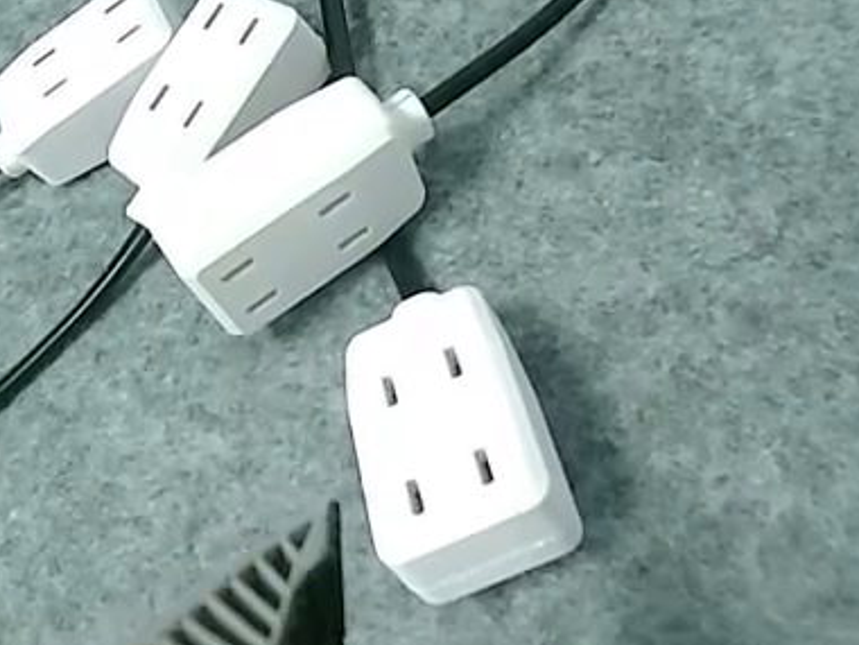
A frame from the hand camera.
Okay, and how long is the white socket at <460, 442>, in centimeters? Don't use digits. Five centimetres
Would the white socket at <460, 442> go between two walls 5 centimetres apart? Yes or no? Yes
